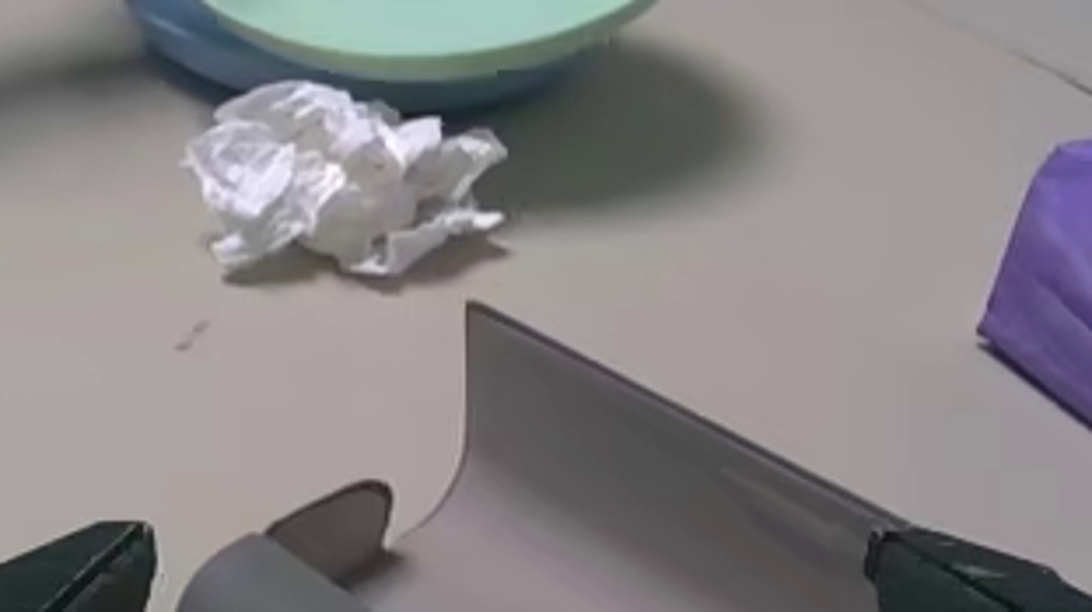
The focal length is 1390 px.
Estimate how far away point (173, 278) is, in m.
0.39
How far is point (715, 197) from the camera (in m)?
0.45
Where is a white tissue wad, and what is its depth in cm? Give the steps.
Pixel: (309, 166)
Edge pixels: (193, 174), (473, 182)
Size in pixels = √((473 − 193)² + (182 − 174)²) = 280 px
True size ≈ 8.1 cm
Depth = focal length × true size ÷ size in pixels = 1390 × 8.1 ÷ 280 = 40.2 cm
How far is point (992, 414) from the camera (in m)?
0.36
